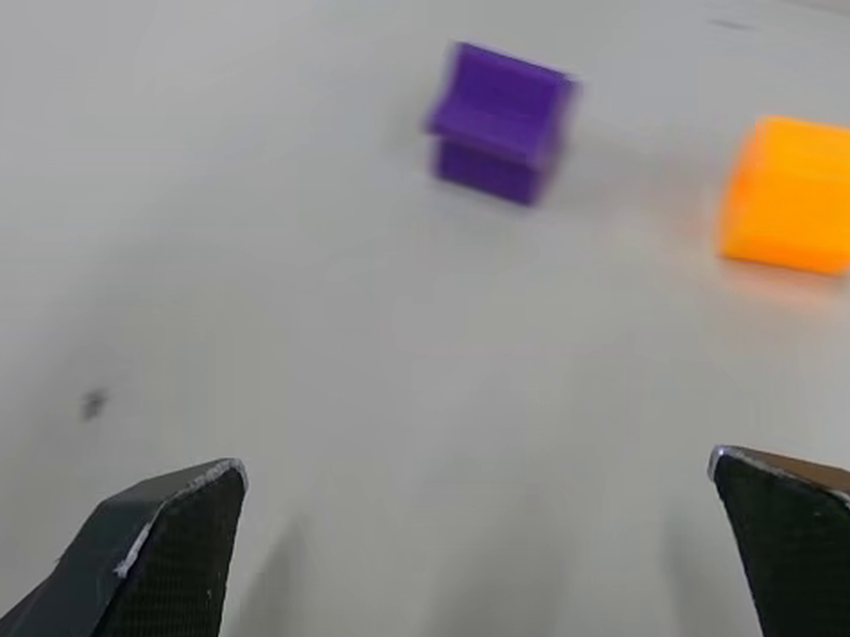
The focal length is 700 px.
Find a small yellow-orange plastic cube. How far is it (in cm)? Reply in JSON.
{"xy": [813, 192], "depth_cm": 15.0}
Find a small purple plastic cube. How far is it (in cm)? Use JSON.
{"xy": [501, 120], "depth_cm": 17.1}
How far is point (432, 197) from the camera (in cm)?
18.1
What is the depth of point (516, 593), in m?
0.12
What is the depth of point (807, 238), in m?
0.16
